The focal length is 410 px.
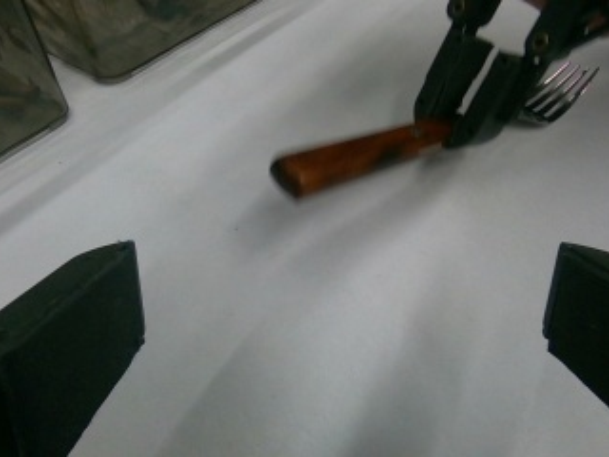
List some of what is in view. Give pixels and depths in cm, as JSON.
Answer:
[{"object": "fork", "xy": [351, 160], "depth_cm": 14.3}]

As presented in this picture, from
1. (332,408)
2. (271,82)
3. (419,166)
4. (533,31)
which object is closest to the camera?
(332,408)

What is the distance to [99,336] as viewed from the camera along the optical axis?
7.2 centimetres

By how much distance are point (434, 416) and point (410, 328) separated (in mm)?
28

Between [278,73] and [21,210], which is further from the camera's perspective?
[278,73]

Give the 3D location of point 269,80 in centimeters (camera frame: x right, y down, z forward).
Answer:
(-1.8, -7.8, 21.8)

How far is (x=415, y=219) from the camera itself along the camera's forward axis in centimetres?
16.8

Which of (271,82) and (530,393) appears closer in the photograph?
(530,393)

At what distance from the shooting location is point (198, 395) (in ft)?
0.391

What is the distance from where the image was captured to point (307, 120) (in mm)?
200

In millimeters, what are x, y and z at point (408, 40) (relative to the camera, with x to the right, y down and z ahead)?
(65, -118, 259)

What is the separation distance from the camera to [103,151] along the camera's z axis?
0.175m

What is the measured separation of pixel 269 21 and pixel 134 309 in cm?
22.7

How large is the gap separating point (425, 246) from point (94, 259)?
0.394ft

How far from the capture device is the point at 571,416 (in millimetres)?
125

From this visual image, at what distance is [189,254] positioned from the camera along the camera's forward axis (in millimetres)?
148

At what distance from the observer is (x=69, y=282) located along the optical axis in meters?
0.068

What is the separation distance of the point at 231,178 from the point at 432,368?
106mm
